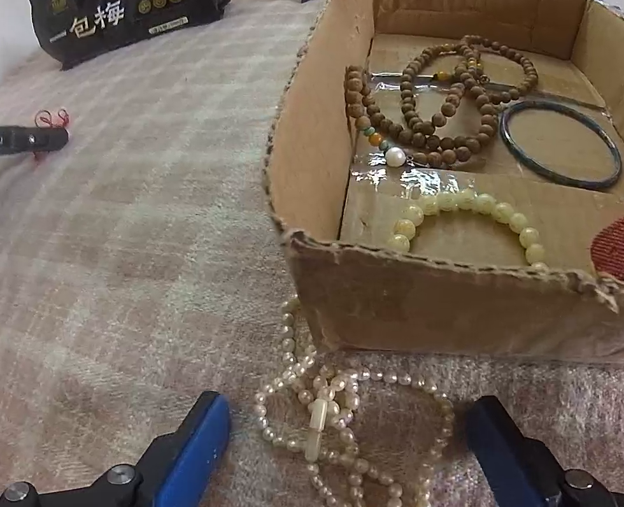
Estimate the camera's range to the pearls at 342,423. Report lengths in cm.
10.5 centimeters
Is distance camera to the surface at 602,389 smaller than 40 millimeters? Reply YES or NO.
NO
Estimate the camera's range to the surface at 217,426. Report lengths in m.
0.100 meters
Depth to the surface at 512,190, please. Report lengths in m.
0.145 meters
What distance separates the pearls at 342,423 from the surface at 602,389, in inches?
3.4 inches
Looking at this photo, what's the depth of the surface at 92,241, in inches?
6.7 inches
